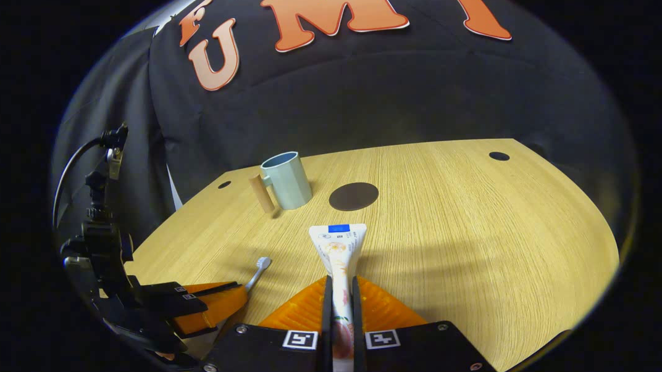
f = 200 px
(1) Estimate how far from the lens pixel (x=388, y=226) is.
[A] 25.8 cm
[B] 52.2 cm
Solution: [A] 25.8 cm
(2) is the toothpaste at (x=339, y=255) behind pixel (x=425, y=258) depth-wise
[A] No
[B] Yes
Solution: [A] No
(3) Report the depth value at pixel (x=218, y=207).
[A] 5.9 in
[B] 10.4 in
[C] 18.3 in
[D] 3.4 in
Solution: [C] 18.3 in
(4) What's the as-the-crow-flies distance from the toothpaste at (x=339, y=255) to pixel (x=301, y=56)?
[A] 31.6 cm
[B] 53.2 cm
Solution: [B] 53.2 cm
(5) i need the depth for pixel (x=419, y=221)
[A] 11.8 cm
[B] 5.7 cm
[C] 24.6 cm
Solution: [C] 24.6 cm
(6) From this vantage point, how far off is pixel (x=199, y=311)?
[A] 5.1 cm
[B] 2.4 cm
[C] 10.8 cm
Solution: [C] 10.8 cm
